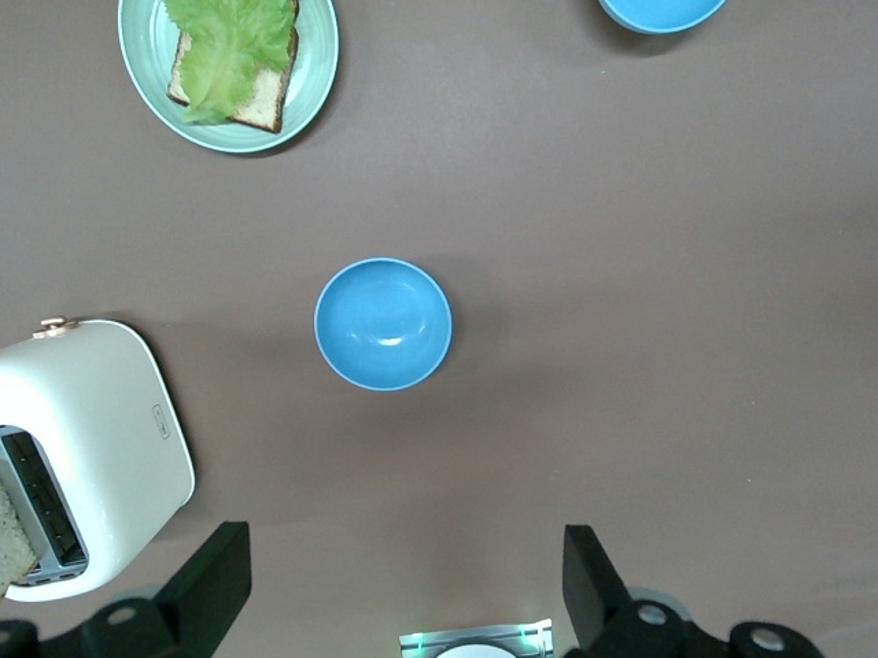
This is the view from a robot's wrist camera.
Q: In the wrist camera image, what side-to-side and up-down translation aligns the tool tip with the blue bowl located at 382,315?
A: Left 55 mm, up 47 mm
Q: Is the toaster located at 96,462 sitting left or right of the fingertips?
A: Left
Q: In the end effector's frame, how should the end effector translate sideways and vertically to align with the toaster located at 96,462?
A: Left 291 mm, down 74 mm
